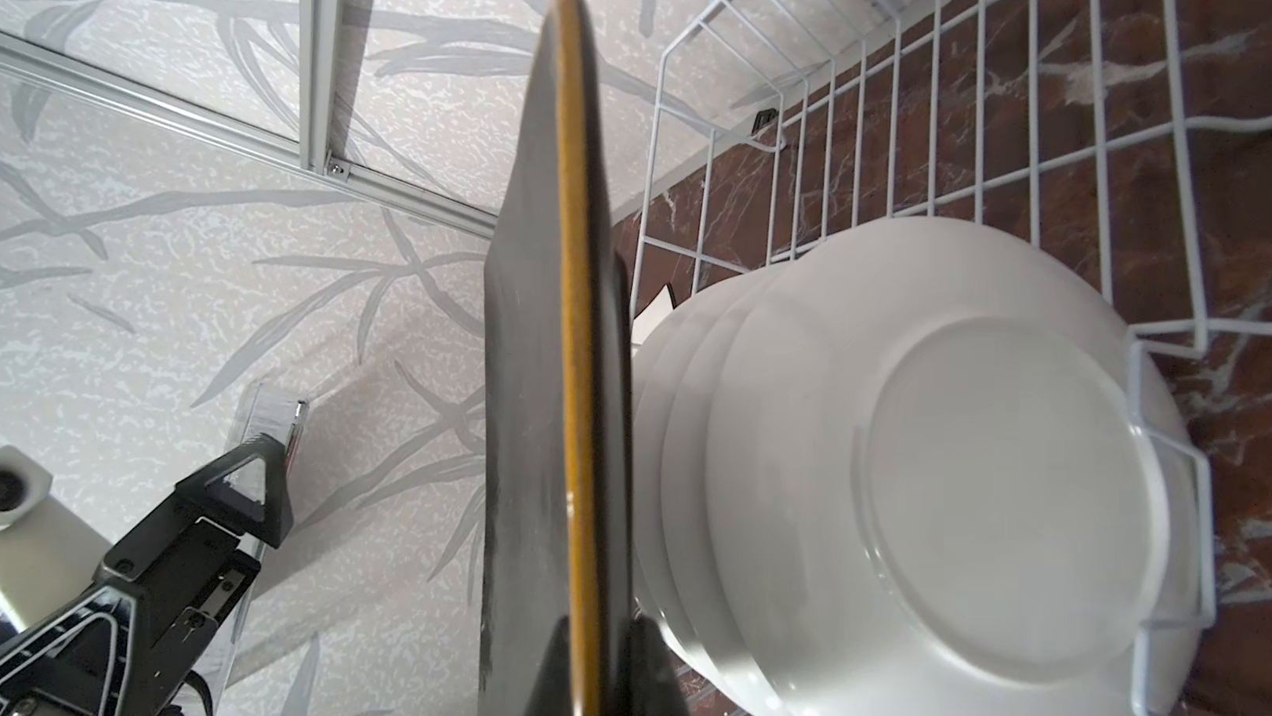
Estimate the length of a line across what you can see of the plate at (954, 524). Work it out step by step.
True span ≈ 16.6 cm
Opposite edges: (707, 510), (1195, 510)
Apparent span = 1195 - 707 = 488 px
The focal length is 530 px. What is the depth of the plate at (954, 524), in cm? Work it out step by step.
Distance from the camera = focal length * true span / apparent span = 530 * 16.6 / 488 = 18.0 cm
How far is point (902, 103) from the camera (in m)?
0.371
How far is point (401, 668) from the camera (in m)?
0.741
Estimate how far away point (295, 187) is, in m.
0.755
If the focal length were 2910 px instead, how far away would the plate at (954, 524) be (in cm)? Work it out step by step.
Distance from the camera = focal length * true span / apparent span = 2910 * 16.6 / 488 = 99.0 cm
